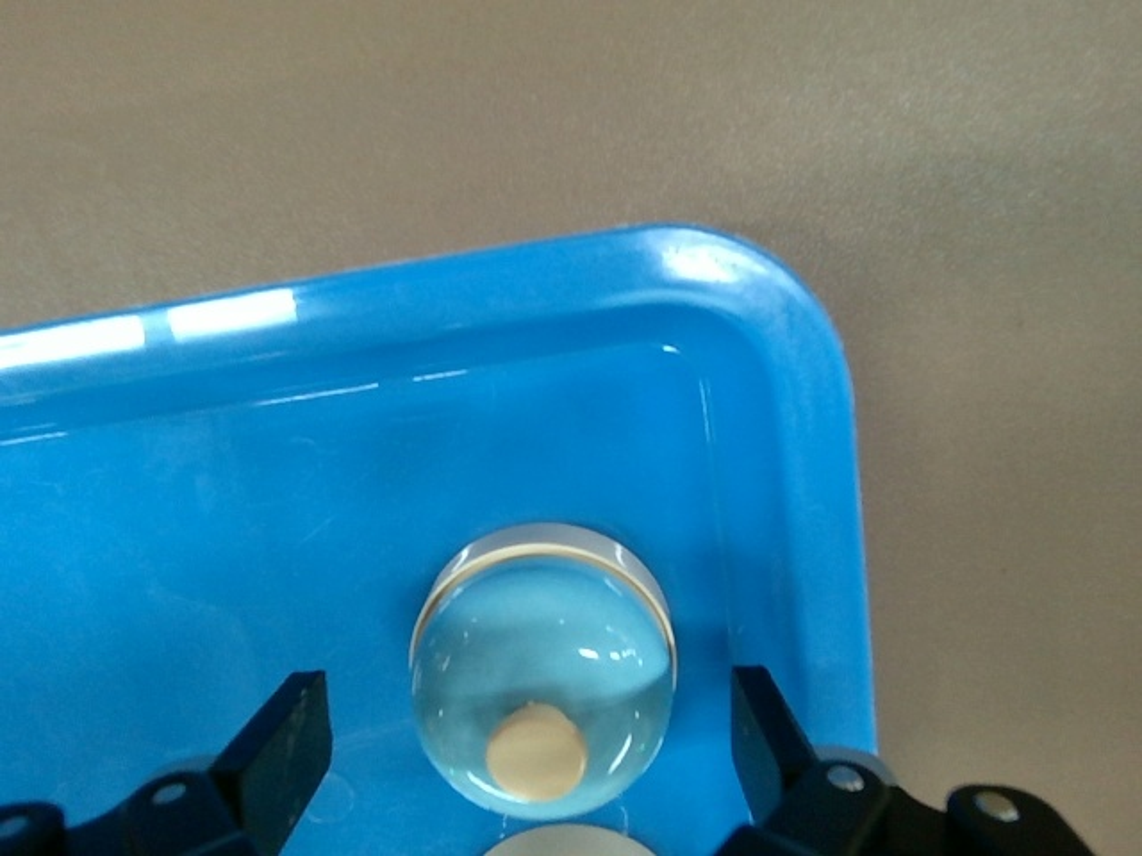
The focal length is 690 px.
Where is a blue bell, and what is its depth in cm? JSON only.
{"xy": [545, 669], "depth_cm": 13.9}
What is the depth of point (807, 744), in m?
0.116
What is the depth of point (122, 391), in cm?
13.8
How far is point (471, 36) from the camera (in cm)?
14.9
